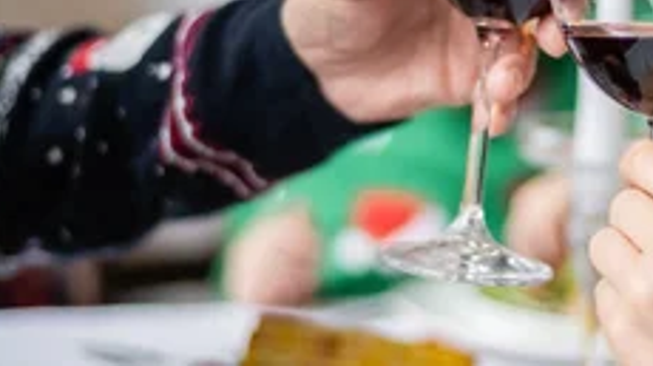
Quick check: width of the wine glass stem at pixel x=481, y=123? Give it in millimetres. approx. 9 mm
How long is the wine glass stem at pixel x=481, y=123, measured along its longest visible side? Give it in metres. approx. 0.085 m
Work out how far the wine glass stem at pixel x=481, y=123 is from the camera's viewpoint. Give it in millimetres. approx. 1265 mm
